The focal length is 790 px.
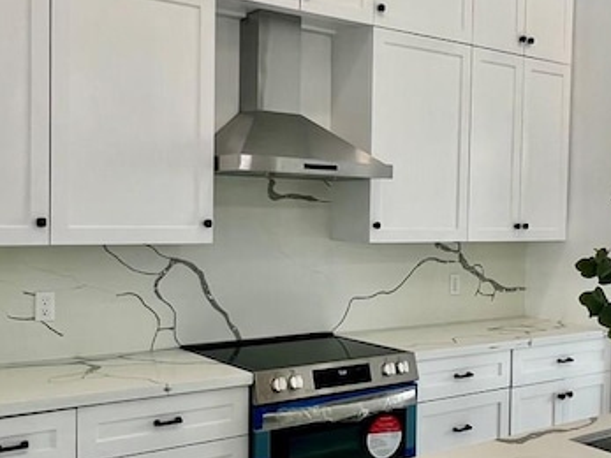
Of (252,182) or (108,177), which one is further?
(252,182)

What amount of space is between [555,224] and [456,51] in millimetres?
1060

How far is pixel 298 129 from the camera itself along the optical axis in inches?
123

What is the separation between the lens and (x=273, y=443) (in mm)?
2755

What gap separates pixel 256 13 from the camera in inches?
123

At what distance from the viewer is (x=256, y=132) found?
9.88ft

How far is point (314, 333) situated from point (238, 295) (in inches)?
17.2

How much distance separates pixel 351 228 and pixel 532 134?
3.58ft

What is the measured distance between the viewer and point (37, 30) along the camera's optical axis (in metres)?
2.56

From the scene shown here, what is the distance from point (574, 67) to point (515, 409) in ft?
5.78

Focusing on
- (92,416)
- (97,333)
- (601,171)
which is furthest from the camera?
(601,171)

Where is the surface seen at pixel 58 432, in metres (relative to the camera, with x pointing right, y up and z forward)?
(-0.72, -0.60, 2.39)

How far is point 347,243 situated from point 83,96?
4.74 ft

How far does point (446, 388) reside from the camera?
10.7ft

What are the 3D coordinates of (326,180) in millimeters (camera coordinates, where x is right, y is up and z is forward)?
(98, 218, 3558)

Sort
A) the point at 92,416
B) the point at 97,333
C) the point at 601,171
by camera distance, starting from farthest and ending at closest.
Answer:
the point at 601,171 → the point at 97,333 → the point at 92,416

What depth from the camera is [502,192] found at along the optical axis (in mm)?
3731

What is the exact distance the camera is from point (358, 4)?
3231mm

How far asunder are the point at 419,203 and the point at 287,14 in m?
0.98

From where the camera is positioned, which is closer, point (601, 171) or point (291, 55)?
point (291, 55)

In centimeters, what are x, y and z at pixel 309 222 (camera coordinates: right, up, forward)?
(2, 3, 354)

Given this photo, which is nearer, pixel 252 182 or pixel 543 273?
pixel 252 182

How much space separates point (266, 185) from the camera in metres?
3.41
